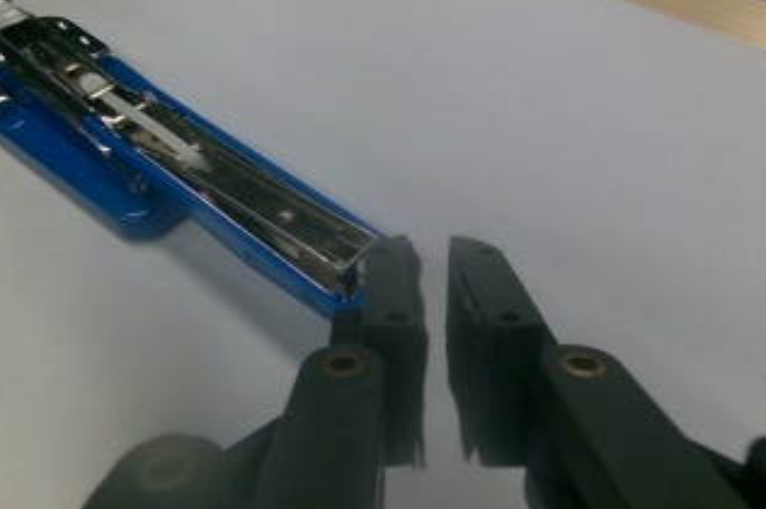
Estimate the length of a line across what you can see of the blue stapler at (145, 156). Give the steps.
Actual size ≈ 4.6 cm
Endpoints: (102, 219), (181, 106)
Size in the image = √((181 - 102)² + (219 - 106)²) = 138 px
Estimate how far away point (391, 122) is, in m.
0.217
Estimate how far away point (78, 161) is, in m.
0.185
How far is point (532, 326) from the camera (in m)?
0.076
